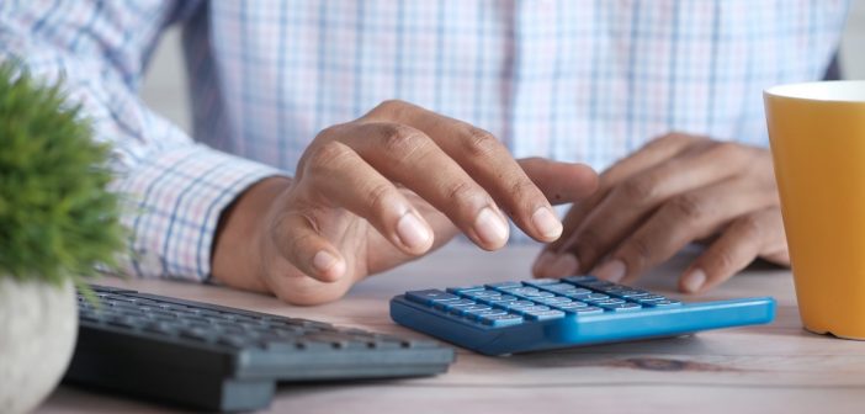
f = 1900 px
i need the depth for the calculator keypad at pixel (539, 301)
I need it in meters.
0.721 m
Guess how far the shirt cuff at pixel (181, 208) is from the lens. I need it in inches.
36.8 in
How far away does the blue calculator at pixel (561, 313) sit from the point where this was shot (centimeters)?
69.4 cm
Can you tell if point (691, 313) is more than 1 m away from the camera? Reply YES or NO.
NO
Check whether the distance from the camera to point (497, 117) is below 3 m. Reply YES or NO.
YES
